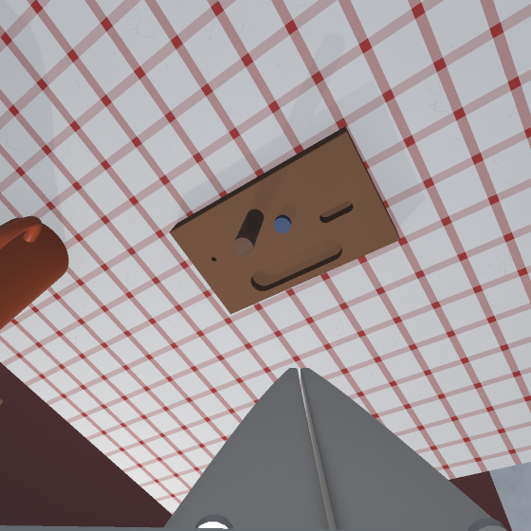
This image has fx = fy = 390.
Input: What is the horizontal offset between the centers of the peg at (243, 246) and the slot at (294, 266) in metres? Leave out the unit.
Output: 0.055
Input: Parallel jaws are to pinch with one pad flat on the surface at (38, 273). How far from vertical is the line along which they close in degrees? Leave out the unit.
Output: 90
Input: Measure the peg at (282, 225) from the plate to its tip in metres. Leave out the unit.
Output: 0.006
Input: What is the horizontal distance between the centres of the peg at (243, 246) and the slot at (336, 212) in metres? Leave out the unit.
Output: 0.064
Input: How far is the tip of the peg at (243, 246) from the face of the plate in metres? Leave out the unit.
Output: 0.054
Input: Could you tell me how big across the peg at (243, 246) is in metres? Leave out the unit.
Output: 0.014
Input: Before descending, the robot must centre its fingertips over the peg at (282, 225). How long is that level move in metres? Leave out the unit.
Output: 0.035
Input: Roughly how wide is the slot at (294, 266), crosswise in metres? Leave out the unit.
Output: 0.020
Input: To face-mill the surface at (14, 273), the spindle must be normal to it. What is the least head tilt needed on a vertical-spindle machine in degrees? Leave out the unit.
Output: 90
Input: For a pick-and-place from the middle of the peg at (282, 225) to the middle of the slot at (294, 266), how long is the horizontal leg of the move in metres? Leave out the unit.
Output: 0.041
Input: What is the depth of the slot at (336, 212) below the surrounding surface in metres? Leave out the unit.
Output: 0.012
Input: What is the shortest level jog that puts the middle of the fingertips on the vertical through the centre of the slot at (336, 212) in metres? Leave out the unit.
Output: 0.025
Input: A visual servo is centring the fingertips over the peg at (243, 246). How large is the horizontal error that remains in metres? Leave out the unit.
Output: 0.051
